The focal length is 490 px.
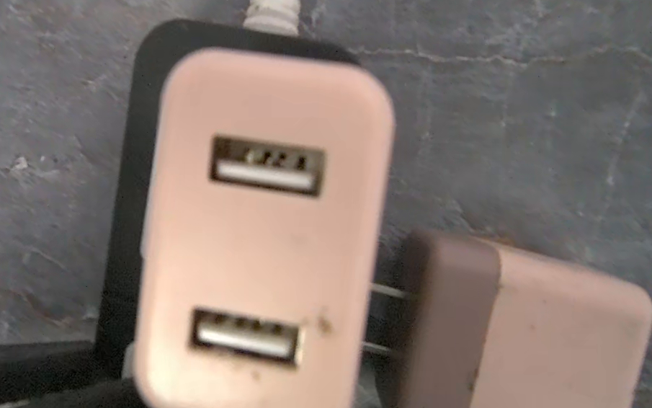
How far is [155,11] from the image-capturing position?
12.4 cm

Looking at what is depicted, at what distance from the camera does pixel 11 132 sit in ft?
0.41

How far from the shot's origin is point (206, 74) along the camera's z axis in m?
0.05

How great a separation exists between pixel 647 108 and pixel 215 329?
0.12m

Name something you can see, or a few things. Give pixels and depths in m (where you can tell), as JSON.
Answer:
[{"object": "pink USB plug", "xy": [269, 235], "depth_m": 0.053}, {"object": "loose pink-brown plug", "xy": [523, 363], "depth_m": 0.106}, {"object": "black socket strip", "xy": [127, 190]}]

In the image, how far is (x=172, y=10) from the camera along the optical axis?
0.406ft

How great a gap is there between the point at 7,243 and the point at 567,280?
0.458 feet

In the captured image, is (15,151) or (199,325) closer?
(199,325)

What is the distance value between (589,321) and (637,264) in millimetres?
37

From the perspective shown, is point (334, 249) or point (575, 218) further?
point (575, 218)

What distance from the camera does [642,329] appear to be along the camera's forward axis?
0.11 metres

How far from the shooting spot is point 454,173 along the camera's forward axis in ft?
0.43

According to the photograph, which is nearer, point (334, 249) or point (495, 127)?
point (334, 249)

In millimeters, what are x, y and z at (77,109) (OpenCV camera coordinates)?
(-69, -25, 125)

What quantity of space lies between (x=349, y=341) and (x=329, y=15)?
93mm

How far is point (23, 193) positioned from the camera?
12.6 centimetres

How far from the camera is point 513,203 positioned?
5.16 inches

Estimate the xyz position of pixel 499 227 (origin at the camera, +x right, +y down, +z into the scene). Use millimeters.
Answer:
(42, 5, 131)
